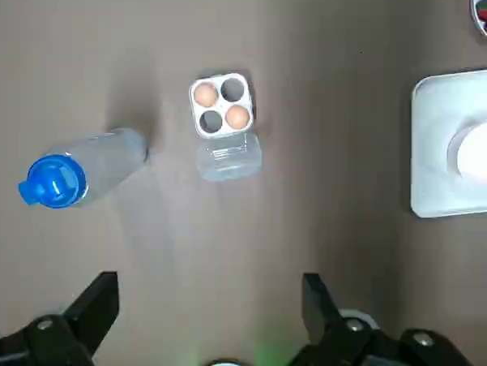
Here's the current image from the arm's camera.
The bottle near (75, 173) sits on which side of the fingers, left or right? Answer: left
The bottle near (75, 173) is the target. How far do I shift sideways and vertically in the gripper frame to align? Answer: left 172mm; up 27mm
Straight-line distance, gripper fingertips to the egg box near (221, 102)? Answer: 433mm
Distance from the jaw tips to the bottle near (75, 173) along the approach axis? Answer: 208mm
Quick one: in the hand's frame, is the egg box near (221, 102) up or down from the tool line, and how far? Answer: up 127mm
